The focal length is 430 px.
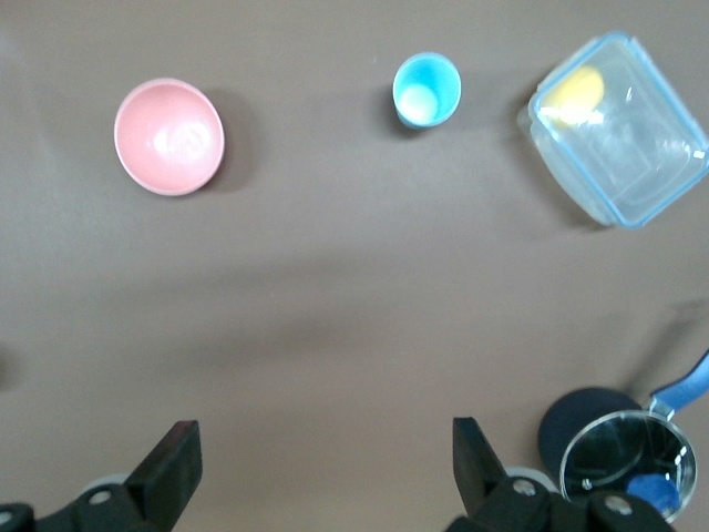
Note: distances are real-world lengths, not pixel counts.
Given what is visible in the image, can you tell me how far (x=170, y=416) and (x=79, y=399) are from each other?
0.441 feet

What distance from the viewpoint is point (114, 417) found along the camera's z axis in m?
0.62

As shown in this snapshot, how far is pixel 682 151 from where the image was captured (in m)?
0.51

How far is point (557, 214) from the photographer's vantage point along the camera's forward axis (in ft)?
1.89

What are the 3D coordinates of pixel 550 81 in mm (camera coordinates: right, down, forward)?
(221, -214, 488)

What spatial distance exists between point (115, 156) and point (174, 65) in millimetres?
143

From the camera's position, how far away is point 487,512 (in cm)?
9.5

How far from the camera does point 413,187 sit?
572 millimetres

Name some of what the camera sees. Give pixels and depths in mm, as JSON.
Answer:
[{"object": "table", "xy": [321, 466], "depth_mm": 633}]

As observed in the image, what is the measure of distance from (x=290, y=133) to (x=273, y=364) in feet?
1.04

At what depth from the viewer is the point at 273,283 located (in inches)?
23.31

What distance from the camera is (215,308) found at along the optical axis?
0.60 meters

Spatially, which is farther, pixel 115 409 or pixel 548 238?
pixel 115 409

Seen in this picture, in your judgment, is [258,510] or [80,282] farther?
[258,510]

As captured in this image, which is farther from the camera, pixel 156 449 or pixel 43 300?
pixel 43 300

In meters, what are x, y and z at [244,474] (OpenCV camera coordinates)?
(-0.169, 0.309, 0.636)

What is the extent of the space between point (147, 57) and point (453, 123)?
406mm

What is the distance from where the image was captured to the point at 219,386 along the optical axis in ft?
2.02
